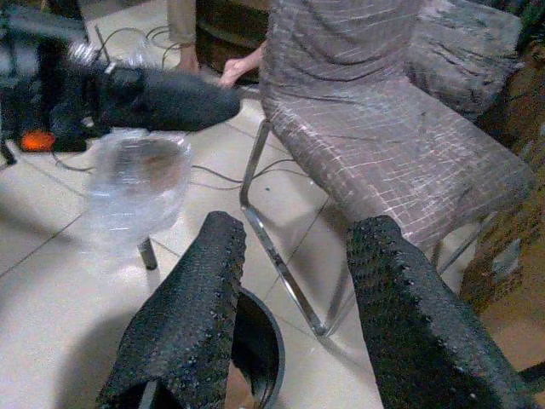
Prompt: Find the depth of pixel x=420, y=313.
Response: 0.064 m

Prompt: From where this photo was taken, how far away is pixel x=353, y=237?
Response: 0.102 m

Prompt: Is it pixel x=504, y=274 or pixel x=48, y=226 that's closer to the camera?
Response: Pixel x=504, y=274

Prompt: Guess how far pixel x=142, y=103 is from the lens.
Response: 0.168 m

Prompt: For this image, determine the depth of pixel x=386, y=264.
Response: 0.079 m

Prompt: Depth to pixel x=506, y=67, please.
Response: 0.982 m

